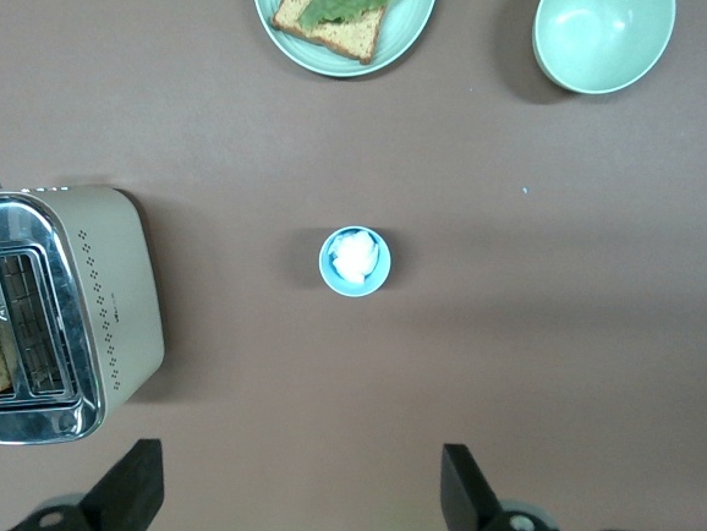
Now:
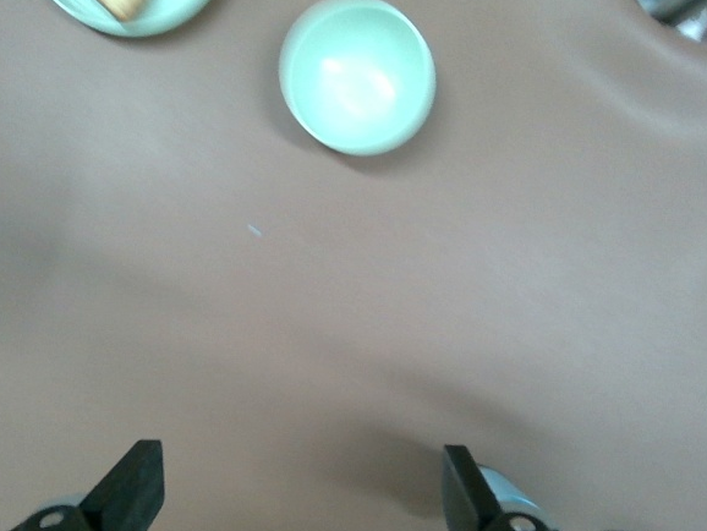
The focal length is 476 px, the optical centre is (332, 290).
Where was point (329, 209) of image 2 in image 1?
[583, 146]
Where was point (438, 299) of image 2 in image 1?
[703, 184]
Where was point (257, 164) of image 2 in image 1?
[509, 132]
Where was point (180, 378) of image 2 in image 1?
[498, 331]
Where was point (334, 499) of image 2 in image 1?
[654, 381]
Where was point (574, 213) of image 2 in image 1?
out of view
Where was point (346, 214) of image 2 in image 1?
[600, 144]
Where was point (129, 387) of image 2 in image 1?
[458, 352]
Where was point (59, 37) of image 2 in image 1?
[311, 95]
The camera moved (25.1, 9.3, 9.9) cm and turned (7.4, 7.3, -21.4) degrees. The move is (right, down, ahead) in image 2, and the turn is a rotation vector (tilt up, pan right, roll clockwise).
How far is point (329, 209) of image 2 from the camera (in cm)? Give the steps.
Match in image 1: (583, 146)
Lens distortion: small
Without the rotation = (583, 146) rotated by (-7.4, -7.3, 21.4) degrees = (529, 298)
Parallax in x = 529 - 329 = 200 px
Pixels from centre = 529 - 332 = 197 px
Depth = (focal length * move right - pixels from centre * move ahead) / parallax = (476 * 25.1 - 197 * 9.9) / 200 = (11947.6 - 1950.3) / 200 = 9997.3 / 200 = 50.0 cm
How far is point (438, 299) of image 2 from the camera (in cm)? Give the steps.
Match in image 1: (703, 184)
Lens distortion: small
Without the rotation = (703, 184) rotated by (-7.4, -7.3, 21.4) degrees = (615, 371)
Parallax in x = 615 - 438 = 177 px
Pixels from centre = 615 - 332 = 283 px
Depth = (focal length * move right - pixels from centre * move ahead) / parallax = (476 * 25.1 - 283 * 9.9) / 177 = (11947.6 - 2801.7) / 177 = 9145.9 / 177 = 51.7 cm
